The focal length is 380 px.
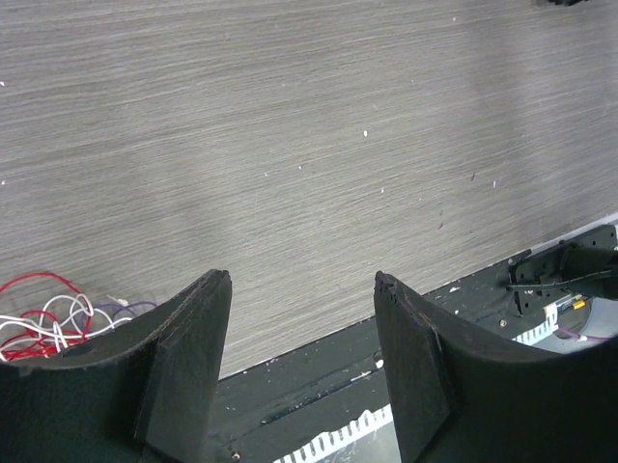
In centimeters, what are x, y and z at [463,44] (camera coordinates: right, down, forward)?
(17.3, -21.3, 42.4)

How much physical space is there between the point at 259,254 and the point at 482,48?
0.348 m

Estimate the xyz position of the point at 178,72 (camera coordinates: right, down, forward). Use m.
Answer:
(-0.112, -0.137, 0.319)

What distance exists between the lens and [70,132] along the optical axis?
29.4cm

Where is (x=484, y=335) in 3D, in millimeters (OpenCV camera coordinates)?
(39, 23, 85)

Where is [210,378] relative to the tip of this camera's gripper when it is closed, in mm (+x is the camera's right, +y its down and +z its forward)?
(-29, 29, -28)

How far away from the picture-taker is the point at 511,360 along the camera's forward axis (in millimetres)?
61

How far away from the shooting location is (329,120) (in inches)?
14.67

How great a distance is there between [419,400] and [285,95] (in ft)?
1.038

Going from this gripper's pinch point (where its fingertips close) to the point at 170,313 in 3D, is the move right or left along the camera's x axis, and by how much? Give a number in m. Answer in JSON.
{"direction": "left", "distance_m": 0.033}

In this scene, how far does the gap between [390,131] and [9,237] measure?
0.352 meters

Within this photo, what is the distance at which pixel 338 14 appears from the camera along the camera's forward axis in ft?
1.204

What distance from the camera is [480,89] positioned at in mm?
438

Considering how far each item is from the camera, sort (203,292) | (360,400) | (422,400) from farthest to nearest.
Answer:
(360,400), (203,292), (422,400)

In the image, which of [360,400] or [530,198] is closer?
[360,400]

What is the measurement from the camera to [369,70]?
384mm

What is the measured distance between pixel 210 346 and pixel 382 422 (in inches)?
14.42

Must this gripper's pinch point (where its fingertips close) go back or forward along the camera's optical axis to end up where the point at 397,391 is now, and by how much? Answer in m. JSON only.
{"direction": "back", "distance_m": 0.034}

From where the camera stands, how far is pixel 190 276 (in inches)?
13.27

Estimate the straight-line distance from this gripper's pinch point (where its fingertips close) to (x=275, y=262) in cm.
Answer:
21.8

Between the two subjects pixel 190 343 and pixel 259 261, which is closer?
pixel 190 343

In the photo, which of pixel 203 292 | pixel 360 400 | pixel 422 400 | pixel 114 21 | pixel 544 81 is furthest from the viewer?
pixel 544 81

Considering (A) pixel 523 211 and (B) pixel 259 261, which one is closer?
(B) pixel 259 261

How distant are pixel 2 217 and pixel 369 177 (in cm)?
31.7

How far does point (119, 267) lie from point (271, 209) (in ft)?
0.461

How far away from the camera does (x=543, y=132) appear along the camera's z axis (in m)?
0.480

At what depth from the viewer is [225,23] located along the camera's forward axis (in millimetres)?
330
